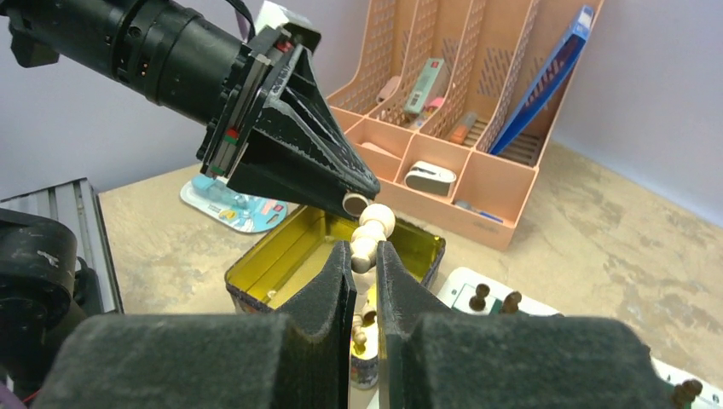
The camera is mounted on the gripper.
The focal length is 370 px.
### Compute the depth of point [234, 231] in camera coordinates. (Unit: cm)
48 centimeters

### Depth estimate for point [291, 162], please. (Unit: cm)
21 centimeters

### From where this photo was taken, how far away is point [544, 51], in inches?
23 inches

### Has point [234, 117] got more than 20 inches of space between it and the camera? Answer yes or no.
No

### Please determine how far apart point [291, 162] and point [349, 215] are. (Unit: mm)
47 millimeters

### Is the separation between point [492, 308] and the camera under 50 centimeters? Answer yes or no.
Yes

